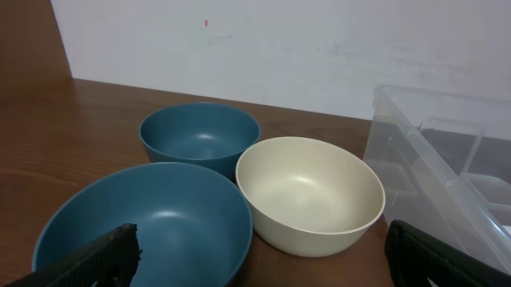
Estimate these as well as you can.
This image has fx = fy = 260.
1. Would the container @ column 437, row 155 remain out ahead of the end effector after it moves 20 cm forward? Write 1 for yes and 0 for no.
0
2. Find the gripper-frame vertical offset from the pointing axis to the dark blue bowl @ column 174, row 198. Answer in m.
0.115 m down
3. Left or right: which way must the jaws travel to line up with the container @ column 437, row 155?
Right
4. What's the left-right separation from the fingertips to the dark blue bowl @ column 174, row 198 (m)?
0.095 m left
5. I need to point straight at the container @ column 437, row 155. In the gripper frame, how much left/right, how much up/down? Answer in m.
0.158 m right, 0.037 m down
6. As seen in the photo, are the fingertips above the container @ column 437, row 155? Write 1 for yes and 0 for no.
0
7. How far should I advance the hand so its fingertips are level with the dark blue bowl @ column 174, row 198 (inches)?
6.6 in
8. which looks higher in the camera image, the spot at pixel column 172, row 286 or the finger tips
The finger tips
